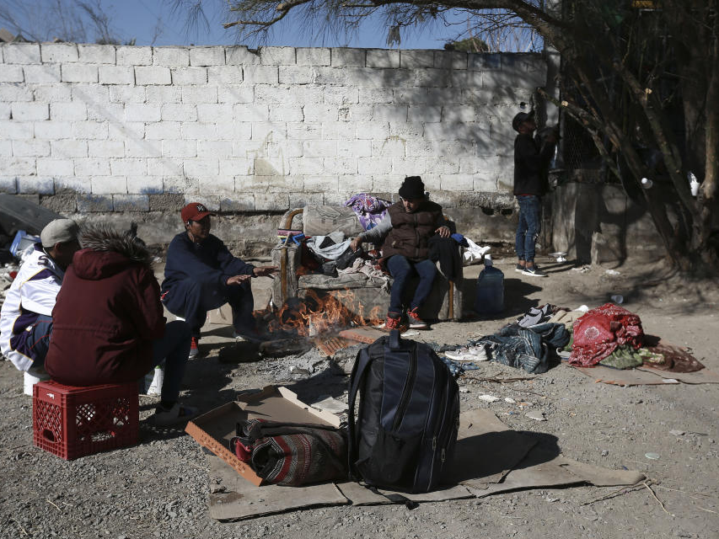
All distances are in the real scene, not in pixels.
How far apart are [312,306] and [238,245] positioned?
3.66m

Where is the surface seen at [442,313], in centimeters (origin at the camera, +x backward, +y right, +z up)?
(-704, 88, -47)

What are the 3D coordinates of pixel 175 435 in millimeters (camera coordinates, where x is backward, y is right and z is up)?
(-4191, -1166, -1056)

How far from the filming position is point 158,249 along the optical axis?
9954 mm

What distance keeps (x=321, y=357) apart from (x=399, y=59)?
5798mm

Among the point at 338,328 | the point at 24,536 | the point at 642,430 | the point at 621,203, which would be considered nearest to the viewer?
the point at 24,536

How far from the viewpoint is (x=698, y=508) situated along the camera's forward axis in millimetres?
3327

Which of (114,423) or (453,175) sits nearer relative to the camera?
(114,423)

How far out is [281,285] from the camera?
6.81 m

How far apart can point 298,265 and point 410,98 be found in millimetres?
4257

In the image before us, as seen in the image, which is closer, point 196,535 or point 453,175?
point 196,535

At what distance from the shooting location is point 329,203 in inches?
398

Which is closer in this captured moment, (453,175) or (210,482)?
(210,482)

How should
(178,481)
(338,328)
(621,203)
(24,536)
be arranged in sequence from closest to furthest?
1. (24,536)
2. (178,481)
3. (338,328)
4. (621,203)

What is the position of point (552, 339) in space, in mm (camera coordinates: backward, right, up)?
(-5837, 1684, -614)

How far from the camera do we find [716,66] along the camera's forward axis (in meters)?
7.30

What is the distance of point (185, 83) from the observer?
9.64 meters

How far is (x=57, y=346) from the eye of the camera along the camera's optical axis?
3.79 m

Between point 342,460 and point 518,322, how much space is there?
3.47 m

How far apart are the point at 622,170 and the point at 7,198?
8462mm

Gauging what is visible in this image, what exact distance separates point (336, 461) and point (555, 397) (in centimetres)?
216

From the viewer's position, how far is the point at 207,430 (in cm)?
405

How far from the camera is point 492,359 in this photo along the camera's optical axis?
18.8ft
